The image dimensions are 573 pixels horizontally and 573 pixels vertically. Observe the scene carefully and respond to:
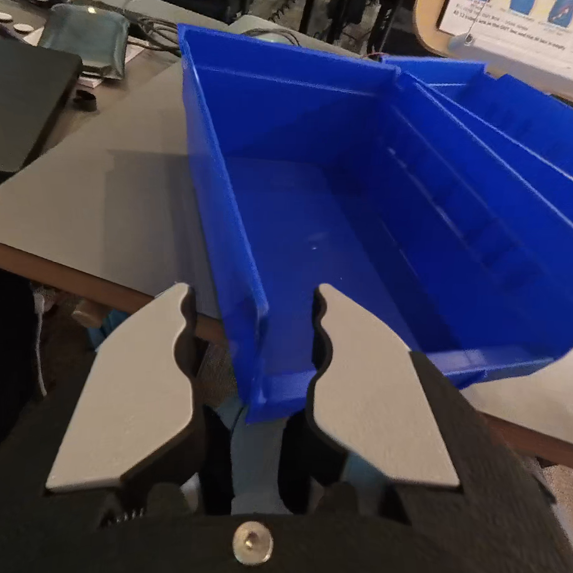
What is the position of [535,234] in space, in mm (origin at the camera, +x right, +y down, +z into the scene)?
(157, -31, 237)

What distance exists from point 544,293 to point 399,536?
0.233 m

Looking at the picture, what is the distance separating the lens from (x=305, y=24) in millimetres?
2399

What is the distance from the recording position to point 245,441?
0.923ft

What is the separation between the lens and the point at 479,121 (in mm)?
318

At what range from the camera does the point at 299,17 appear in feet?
10.662

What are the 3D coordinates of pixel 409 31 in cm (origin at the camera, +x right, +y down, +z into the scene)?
(63.5, -135.7, 200.9)

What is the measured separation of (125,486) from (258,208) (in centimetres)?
28.4

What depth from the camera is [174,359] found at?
0.085 meters

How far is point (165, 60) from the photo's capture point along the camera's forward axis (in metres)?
0.555

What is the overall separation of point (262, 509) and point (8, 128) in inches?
16.58

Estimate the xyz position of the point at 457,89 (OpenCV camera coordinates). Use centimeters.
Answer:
(21.7, -25.2, 48.6)

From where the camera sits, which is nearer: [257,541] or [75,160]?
[257,541]

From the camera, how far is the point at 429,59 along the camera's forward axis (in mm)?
427

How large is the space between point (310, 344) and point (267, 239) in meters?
0.106

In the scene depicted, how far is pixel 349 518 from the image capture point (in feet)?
0.166

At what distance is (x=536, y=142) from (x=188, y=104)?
16.87 inches

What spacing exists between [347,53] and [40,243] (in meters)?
0.735

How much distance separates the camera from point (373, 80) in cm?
35.3
